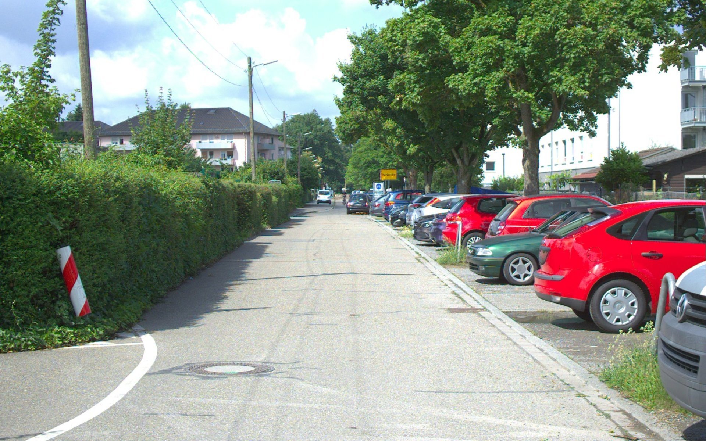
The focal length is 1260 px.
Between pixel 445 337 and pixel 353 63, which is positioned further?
pixel 353 63

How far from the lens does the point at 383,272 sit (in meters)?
24.4

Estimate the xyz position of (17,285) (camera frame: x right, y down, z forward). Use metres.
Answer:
(-3.31, 0.69, 12.53)

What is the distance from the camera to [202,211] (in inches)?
910

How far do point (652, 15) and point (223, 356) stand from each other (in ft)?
49.2

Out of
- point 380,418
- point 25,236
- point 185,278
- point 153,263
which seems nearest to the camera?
point 380,418

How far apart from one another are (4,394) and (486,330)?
6402 mm

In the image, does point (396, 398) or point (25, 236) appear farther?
point (25, 236)

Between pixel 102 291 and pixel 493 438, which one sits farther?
pixel 102 291

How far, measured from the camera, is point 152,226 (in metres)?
16.9

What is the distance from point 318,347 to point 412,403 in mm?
3551

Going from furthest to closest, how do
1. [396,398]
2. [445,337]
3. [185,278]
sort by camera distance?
1. [185,278]
2. [445,337]
3. [396,398]

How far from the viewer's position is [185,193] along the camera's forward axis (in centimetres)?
2016

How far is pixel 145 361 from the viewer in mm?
11662

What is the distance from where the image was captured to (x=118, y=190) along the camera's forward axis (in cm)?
1464

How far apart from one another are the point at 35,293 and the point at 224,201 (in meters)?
15.5

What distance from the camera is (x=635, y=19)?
24.3m

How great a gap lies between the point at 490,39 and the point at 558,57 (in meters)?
1.52

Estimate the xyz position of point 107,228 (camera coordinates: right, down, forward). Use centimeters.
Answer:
(-272, 13, 1412)

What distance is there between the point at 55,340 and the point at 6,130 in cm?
232

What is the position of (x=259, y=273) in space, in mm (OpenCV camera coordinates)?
(-1699, 1071, 23583)

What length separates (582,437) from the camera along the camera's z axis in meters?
7.96

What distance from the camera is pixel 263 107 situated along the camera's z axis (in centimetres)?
5699
